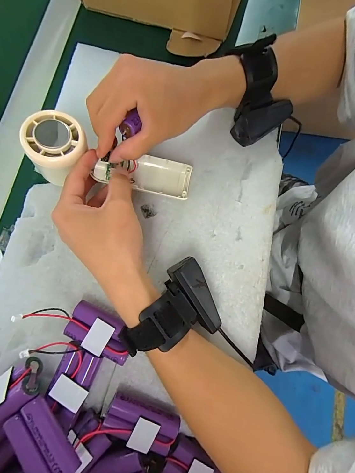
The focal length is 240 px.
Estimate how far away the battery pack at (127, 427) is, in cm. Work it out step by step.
Edges: (108, 408), (175, 439)
Real size ≈ 6.8 cm
Size in pixels = sqrt((175 - 108)^2 + (439 - 408)^2) = 74 px
Depth = focal length * real size / size in pixels = 240 * 6.8 / 74 = 22.1 cm
